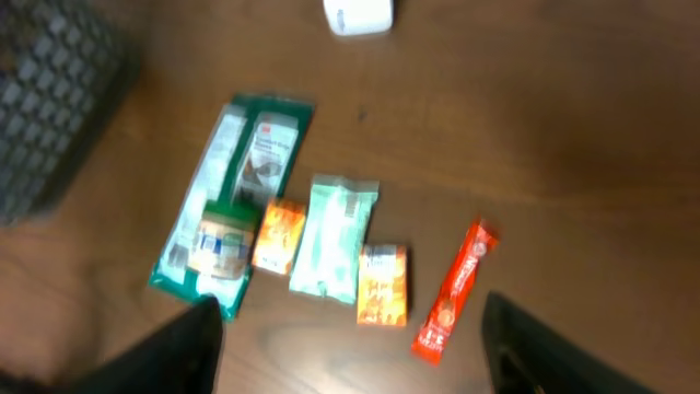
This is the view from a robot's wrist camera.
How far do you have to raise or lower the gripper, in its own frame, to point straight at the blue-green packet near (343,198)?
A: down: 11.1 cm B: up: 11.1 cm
A
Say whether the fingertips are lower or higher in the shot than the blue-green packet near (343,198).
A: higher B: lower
B
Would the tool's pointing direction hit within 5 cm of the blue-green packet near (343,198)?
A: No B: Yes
A
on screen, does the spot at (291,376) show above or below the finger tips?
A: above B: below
B
